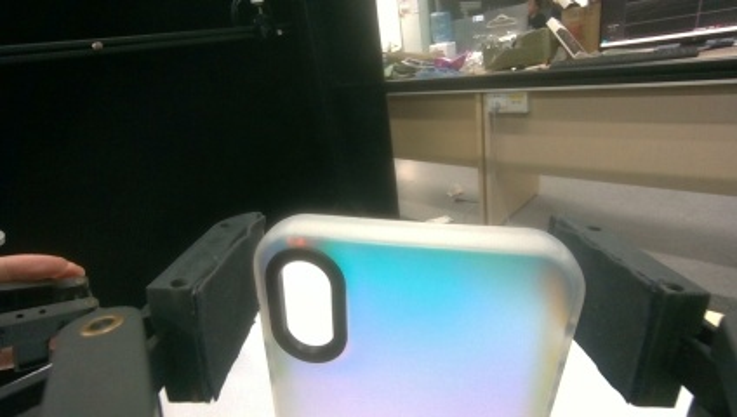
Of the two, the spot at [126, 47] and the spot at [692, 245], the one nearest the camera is the spot at [126, 47].
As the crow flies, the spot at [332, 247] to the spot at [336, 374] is 3.2 cm.
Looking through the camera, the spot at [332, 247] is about 7.9 cm away.
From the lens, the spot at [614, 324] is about 8.1 cm away.
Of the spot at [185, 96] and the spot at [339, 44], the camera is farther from the spot at [339, 44].
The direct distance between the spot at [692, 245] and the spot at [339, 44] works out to 164.5 cm.
